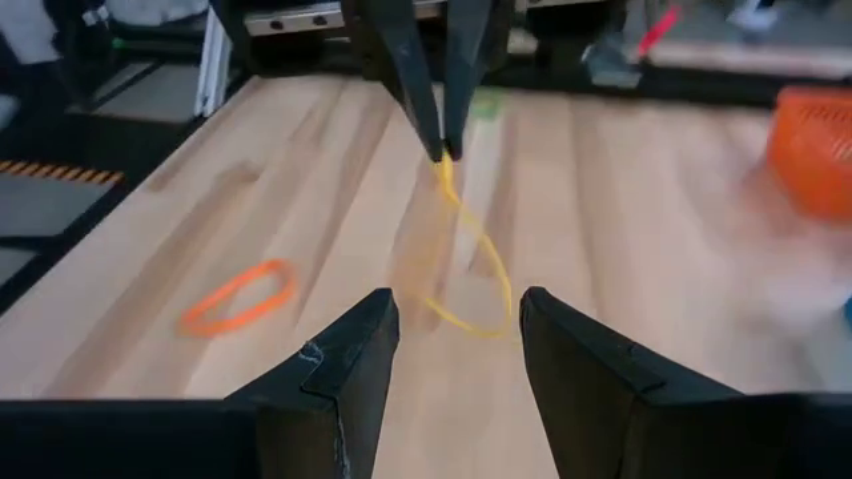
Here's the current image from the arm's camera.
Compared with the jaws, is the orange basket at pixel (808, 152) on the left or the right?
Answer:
right
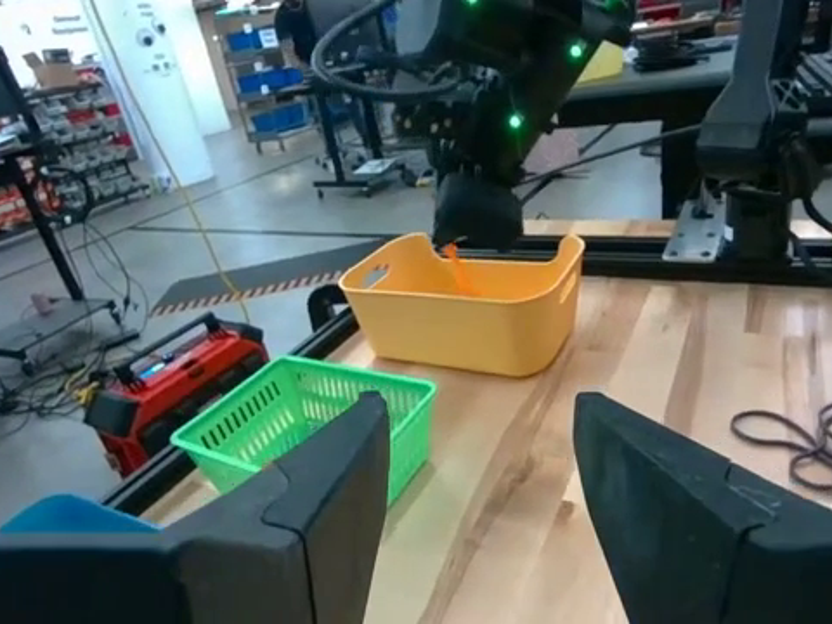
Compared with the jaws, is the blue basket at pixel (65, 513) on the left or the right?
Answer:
left
